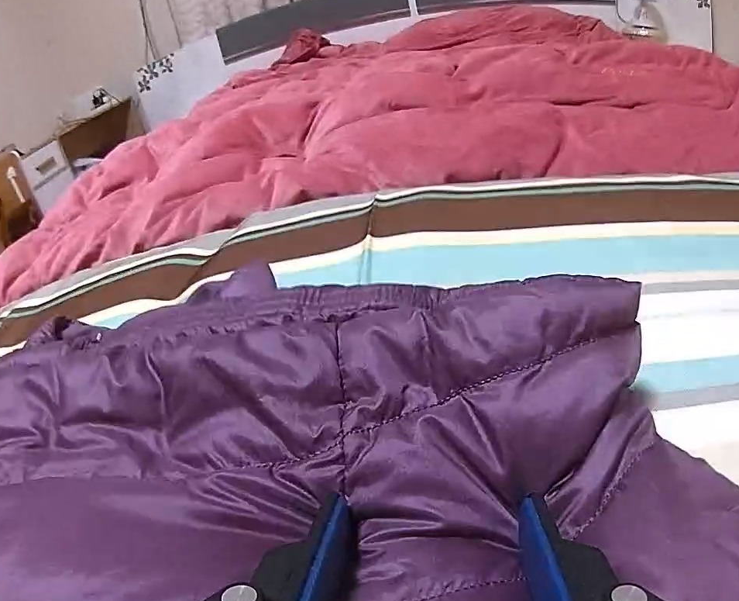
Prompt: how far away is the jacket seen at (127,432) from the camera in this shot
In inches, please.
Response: 5.9 inches

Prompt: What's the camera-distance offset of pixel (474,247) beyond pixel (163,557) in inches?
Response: 6.3 inches

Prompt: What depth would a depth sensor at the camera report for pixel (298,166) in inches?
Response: 21.9 inches

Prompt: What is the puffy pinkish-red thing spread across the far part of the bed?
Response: A quilt or comforter

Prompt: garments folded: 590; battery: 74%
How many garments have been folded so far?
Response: 590 garments

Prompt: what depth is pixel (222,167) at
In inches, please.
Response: 25.9 inches

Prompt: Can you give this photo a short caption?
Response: Gripper over shiny clothing on a bed

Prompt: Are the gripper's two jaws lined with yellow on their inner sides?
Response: No, they're blue

